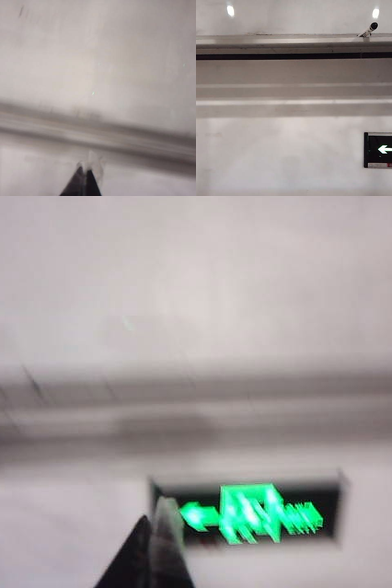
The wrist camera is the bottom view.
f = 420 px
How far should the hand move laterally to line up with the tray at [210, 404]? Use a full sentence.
The arm's lateral step to align the jaws with the tray at [210, 404] is 2.6 cm right.
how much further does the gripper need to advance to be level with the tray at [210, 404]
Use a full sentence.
Depth-wise, along the approach, the tray at [210, 404] lies in front of the fingers by 25.2 cm.
